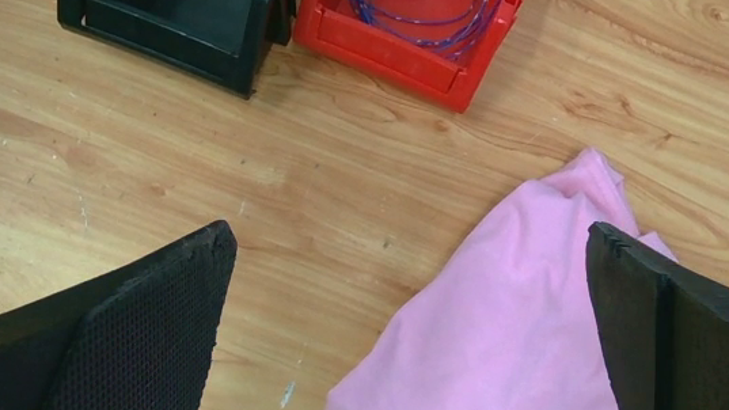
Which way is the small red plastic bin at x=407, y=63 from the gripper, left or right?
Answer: Left.
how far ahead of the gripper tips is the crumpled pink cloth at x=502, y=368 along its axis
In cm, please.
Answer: Approx. 4.3cm.
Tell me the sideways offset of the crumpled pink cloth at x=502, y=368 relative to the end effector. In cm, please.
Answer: Right 4.5cm.
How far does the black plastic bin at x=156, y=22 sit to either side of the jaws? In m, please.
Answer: Left 0.156m.
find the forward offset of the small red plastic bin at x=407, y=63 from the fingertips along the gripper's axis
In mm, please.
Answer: Approx. 205mm.
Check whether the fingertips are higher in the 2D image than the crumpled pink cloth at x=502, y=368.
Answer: Yes.
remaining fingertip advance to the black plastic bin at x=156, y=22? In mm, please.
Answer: Approx. 197mm.
